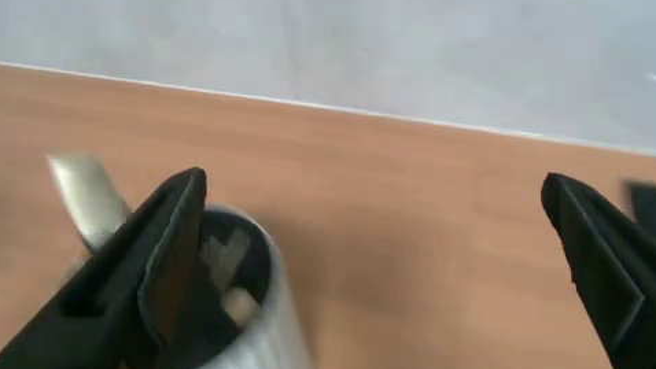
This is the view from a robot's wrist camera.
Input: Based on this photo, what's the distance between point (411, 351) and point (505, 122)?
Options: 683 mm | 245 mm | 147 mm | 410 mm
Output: 410 mm
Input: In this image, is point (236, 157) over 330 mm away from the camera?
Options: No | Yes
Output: Yes
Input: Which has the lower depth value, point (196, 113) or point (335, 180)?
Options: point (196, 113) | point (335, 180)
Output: point (335, 180)
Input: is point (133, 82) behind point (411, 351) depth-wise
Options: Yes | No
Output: Yes
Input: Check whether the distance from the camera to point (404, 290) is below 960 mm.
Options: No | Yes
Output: Yes
